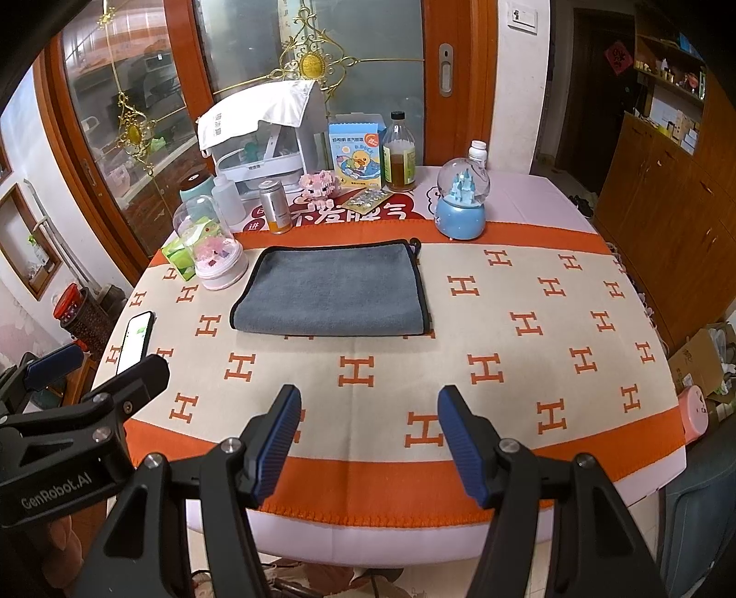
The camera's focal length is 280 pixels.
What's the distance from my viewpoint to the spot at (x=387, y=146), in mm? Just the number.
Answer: 548
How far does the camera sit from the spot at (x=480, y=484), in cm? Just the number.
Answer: 7.0
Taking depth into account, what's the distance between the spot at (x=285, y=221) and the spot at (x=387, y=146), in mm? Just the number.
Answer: 281
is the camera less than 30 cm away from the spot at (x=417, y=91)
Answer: nope
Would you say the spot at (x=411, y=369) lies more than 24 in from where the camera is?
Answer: nope
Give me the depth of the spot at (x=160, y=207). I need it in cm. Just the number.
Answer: 107.6
